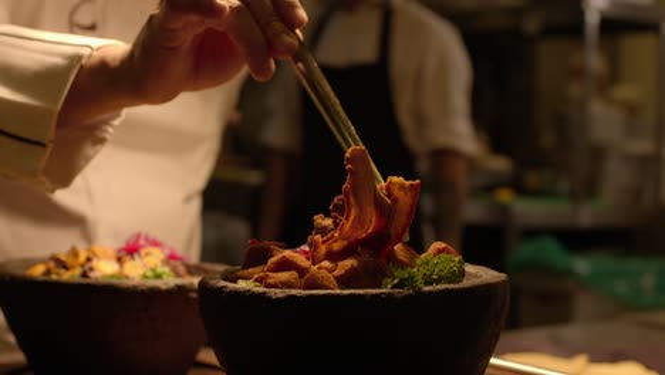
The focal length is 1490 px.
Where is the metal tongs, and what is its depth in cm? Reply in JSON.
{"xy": [327, 101], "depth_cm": 106.6}
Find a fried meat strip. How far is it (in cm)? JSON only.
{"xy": [367, 213], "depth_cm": 98.7}
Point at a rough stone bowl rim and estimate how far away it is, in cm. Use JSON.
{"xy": [358, 291], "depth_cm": 93.6}
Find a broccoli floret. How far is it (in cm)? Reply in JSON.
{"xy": [426, 273], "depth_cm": 97.2}
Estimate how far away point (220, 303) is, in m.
0.976
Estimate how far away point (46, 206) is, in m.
1.525
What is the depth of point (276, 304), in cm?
94.4
